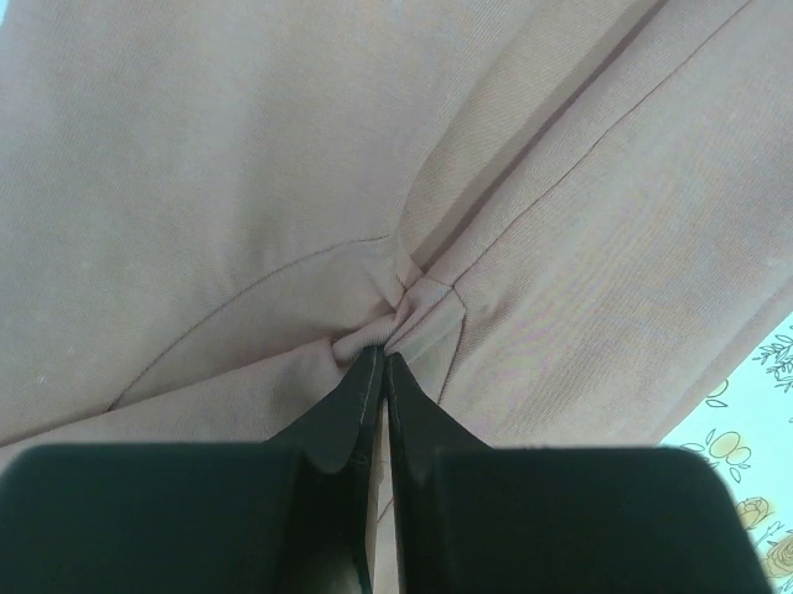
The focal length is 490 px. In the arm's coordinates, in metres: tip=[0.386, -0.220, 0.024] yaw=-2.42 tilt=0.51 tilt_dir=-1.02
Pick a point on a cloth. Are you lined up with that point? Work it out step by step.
Cloth: pixel (529, 194)
Spot straight below the gripper: (381, 355)
Error right in the image ≈ 0.043 m
Error up in the image ≈ 0.049 m
Image right, in the arm's axes = (cos(yaw), sin(yaw)) = (cos(-2.42), sin(-2.42)) = (-0.751, -0.661)
Image up, in the arm's axes = (-sin(yaw), cos(yaw)) = (0.661, -0.751)
Move = error right * image right + error up * image up = 0.043 * (-0.751, -0.661) + 0.049 * (0.661, -0.751) = (0.000, -0.065) m
New position = tip + move = (0.386, -0.220) + (0.000, -0.065) = (0.386, -0.285) m
Distance to move = sqrt(0.000^2 + (-0.065)^2) = 0.065 m
Lined up (within 0.02 m)? 0.065 >= 0.02, so no
